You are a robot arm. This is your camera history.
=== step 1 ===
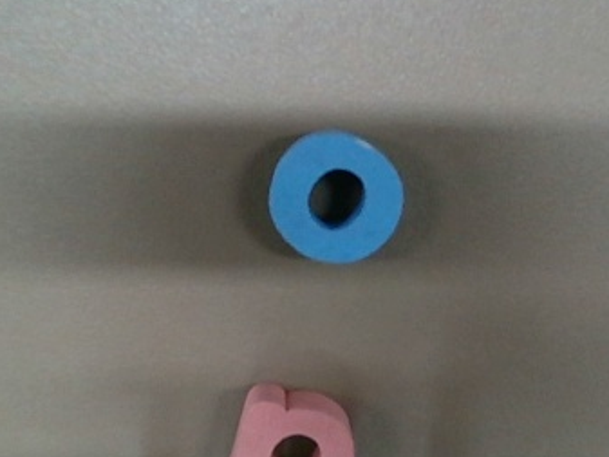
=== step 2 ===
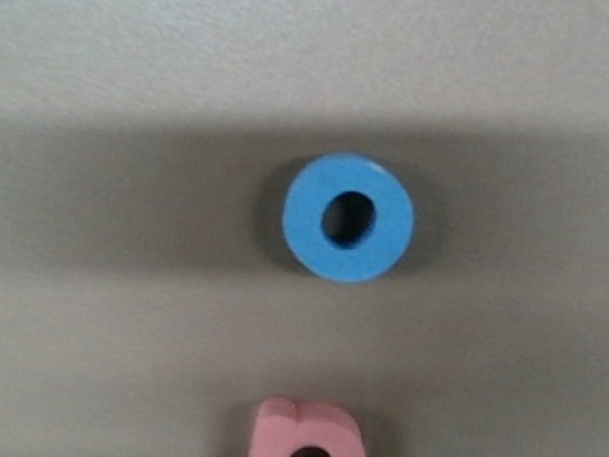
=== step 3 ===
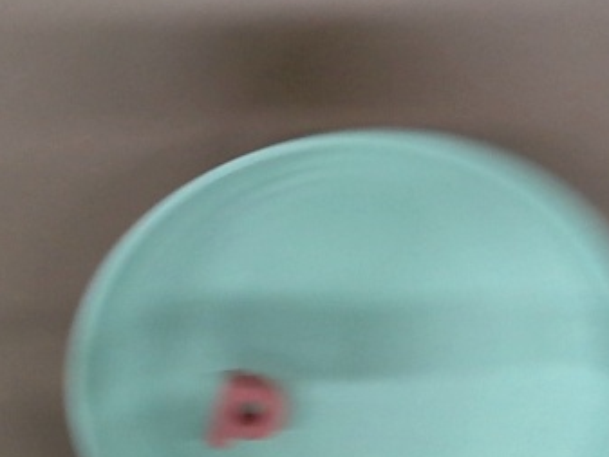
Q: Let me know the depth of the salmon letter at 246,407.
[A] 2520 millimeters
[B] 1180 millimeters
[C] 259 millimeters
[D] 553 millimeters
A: C
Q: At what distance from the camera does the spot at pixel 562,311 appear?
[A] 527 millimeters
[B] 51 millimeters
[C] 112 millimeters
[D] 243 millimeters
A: D
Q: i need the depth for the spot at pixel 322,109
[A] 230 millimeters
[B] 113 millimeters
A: A
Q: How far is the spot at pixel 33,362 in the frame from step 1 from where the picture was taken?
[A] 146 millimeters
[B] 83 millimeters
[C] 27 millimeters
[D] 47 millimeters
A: A
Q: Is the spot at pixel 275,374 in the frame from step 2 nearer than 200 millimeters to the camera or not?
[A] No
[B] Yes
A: B
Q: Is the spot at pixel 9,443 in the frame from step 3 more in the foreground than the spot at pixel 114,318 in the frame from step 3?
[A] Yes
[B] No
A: B
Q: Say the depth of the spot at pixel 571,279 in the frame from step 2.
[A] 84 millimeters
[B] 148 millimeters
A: B
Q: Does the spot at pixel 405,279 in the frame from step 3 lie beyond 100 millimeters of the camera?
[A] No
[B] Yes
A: B
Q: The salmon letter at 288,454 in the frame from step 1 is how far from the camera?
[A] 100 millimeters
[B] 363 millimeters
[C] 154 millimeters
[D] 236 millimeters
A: C
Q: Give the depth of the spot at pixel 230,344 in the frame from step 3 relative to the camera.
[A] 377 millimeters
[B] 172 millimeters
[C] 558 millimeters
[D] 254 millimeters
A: D
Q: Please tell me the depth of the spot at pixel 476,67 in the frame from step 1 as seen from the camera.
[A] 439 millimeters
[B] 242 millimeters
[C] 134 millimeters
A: C
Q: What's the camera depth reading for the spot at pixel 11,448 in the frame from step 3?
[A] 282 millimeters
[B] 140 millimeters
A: A
